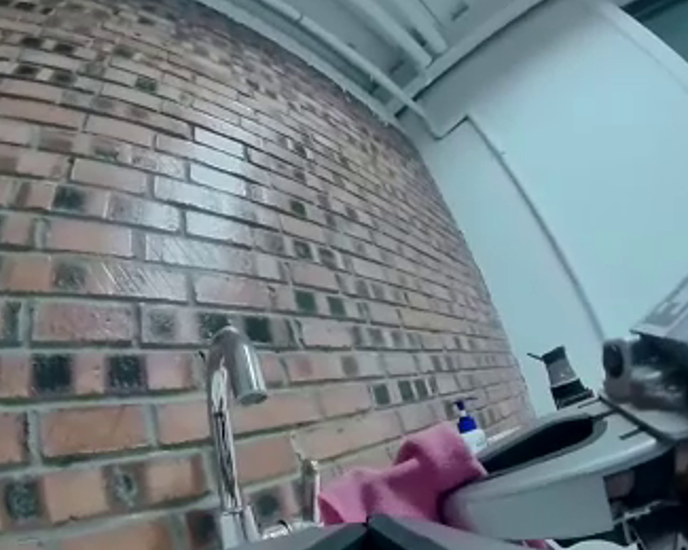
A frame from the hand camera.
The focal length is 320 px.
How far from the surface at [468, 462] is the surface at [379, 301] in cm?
61.4 centimetres
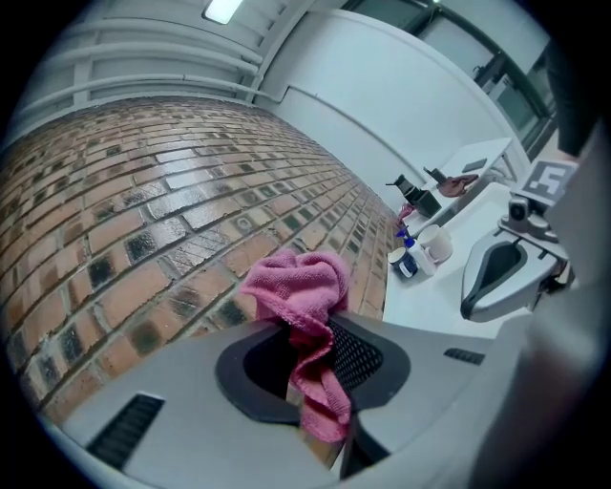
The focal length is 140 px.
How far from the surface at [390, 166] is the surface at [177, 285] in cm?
145.5 centimetres
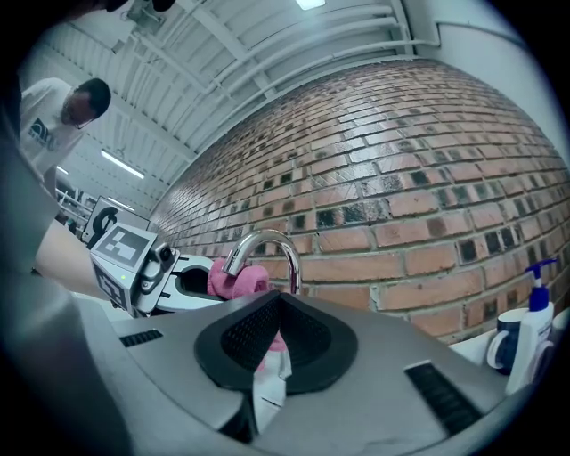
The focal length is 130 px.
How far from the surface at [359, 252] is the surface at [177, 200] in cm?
173.9 centimetres
